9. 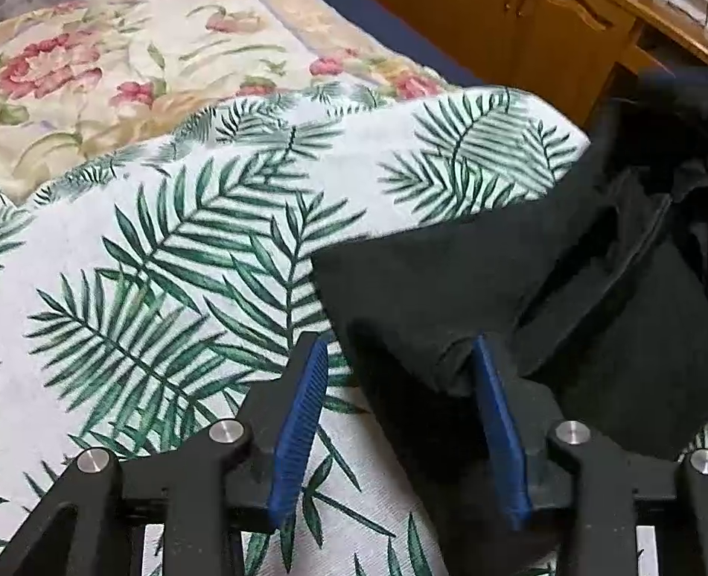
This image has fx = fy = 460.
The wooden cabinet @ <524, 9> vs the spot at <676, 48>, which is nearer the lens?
The spot at <676, 48>.
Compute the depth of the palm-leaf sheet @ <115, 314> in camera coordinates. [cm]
19 cm.
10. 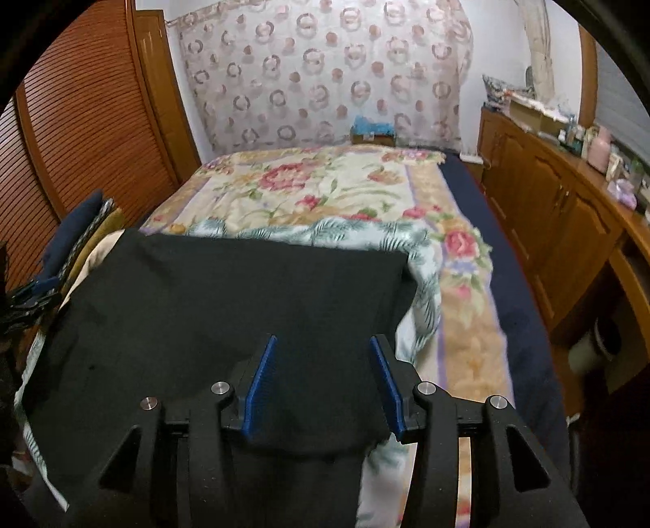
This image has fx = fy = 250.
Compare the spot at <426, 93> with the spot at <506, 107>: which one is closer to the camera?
The spot at <506, 107>.
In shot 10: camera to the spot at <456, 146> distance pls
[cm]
161 cm.
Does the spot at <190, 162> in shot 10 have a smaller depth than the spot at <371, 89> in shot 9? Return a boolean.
False
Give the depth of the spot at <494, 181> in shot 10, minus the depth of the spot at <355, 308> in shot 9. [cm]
123 cm.
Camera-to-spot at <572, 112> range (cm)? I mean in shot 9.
118 cm.
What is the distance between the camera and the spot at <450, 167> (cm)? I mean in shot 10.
111 cm.
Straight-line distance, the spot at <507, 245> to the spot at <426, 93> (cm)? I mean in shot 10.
142 cm.
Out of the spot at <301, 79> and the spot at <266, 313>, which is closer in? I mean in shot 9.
The spot at <266, 313>.
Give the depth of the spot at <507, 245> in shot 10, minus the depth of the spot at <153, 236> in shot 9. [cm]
47 cm.
